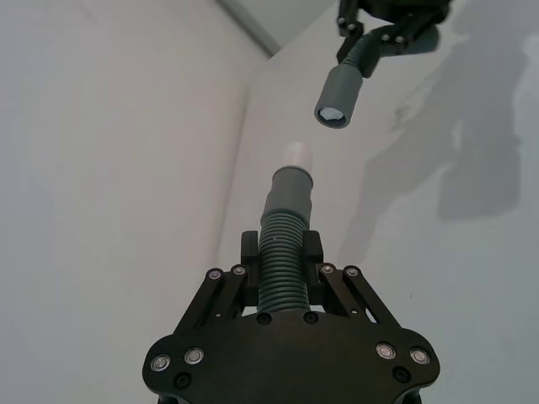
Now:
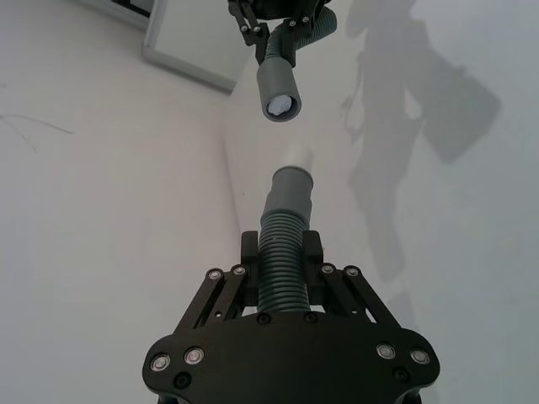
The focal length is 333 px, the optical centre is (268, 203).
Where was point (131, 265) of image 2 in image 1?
[117, 188]
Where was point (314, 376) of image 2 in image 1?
on the gripper
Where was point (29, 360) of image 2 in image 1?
out of view
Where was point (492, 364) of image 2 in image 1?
out of view
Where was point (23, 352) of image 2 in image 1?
out of view
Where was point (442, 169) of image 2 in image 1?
[509, 226]
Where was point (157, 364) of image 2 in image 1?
on the gripper
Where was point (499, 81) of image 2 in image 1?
out of view
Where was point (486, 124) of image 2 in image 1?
out of view
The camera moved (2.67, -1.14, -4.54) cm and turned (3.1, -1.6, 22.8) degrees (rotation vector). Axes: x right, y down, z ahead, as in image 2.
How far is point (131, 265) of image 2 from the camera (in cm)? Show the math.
Match in image 1: (117, 188)
Lens distortion: small
With the camera's turn undone = (117, 188) rotated by (-3.1, 1.6, -22.8) degrees = (137, 263)
Disparity in x = 137 - 131 = 6 px, too small to triangulate
Depth by eye ≈ 53.0 cm
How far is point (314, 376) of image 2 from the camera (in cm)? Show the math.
Match in image 1: it moves with the camera, so can't triangulate
Depth by eye ≈ 8.2 cm
